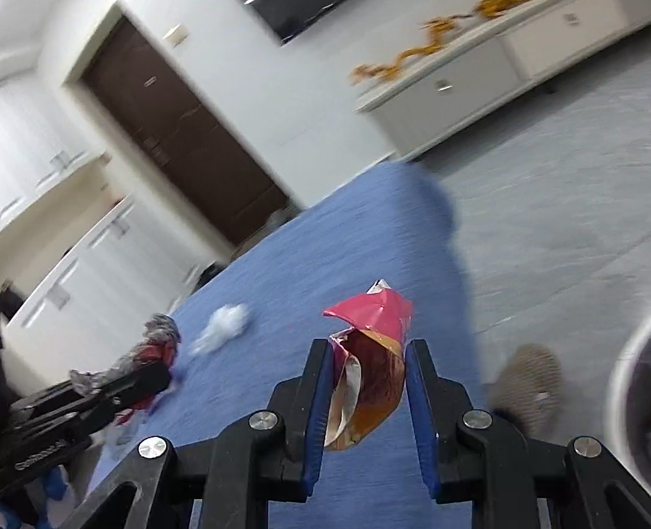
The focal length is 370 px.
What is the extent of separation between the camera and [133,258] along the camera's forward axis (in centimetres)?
221.8

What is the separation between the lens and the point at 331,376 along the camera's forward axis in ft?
0.372

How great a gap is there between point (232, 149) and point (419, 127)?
4.962ft

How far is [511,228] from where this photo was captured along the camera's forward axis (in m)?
0.902

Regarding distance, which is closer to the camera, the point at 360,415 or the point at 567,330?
the point at 360,415

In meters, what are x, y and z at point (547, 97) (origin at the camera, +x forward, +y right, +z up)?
(1.242, 0.929, 0.722)

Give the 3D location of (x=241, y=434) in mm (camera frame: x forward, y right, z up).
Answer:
(75, -20, -38)

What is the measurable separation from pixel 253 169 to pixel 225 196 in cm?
33.0

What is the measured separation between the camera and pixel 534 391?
488 millimetres

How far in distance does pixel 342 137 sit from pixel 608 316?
1424 mm

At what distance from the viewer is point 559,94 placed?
1.193m

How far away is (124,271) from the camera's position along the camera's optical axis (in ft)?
6.940

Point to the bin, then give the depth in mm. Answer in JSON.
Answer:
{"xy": [638, 350], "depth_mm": 255}

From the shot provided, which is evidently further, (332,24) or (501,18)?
(332,24)

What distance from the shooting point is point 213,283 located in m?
0.639

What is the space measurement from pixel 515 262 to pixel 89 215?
2.651 metres

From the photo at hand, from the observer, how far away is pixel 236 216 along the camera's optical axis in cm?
273.5

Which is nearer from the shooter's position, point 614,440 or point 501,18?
point 614,440
